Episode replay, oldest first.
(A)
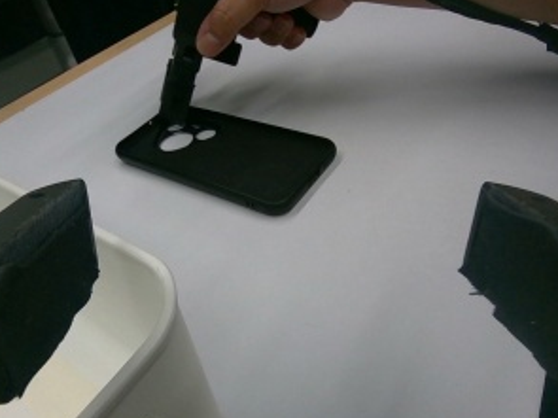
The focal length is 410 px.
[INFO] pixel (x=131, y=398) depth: 8.9 centimetres
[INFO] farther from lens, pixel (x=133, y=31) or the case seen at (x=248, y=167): pixel (x=133, y=31)
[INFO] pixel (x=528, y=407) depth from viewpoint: 15.9 centimetres
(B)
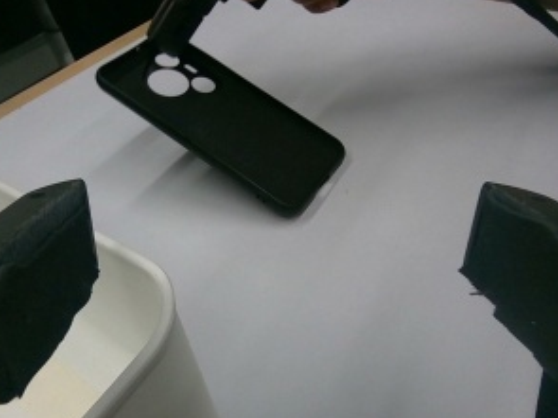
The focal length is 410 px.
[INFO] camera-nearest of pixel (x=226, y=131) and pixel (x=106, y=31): pixel (x=226, y=131)
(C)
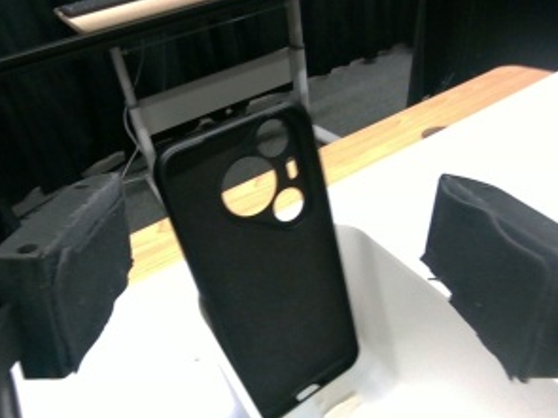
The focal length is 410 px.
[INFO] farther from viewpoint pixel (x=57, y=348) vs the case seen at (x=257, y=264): the case seen at (x=257, y=264)
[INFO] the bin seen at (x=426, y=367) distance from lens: 20.6 centimetres
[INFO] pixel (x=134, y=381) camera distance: 25.9 centimetres
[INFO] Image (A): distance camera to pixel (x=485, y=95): 33.0 centimetres
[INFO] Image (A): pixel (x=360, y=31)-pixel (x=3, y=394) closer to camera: pixel (x=3, y=394)
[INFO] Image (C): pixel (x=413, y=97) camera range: 157.4 centimetres
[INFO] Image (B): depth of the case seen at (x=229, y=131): 26.9 centimetres
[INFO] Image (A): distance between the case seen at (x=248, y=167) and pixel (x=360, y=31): 26.8 centimetres
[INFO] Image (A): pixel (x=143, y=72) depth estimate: 46.8 centimetres
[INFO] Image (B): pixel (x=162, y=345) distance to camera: 9.4 centimetres
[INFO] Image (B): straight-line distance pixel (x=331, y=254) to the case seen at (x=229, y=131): 10.6 centimetres
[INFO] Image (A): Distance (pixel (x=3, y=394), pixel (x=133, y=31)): 273.7 centimetres
